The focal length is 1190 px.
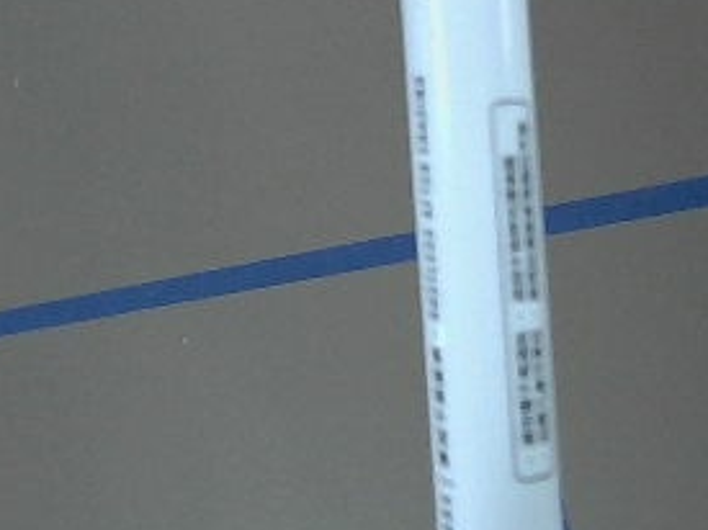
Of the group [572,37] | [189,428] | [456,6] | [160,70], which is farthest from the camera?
[189,428]

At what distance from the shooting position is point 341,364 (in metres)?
0.44

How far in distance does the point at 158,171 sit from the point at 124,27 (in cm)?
5.5

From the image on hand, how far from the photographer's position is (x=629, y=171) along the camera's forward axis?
0.39 meters

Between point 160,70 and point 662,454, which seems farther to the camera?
point 160,70

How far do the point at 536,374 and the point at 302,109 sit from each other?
306mm

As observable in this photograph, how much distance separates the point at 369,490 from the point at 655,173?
16.0 cm

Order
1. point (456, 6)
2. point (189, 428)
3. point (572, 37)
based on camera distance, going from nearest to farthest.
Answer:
point (456, 6) < point (572, 37) < point (189, 428)

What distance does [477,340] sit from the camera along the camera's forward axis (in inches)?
5.12

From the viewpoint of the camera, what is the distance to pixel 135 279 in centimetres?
46.6

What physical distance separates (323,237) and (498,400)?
0.31 metres

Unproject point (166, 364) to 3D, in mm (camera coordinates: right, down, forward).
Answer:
(-72, 38, 470)

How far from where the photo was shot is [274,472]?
18.24 inches

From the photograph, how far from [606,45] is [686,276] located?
0.08 meters

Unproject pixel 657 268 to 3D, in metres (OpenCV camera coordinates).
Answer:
(0.102, 0.001, 0.396)

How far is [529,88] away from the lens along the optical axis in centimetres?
13.1

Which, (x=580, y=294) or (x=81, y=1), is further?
(x=81, y=1)

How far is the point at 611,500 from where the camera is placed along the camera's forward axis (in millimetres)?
420

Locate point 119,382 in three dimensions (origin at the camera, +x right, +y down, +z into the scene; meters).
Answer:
(-0.091, 0.045, 0.479)

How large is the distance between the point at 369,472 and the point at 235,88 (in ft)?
0.49

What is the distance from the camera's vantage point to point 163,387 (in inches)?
18.60

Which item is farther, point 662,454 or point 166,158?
point 166,158

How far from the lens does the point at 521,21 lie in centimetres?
12.9
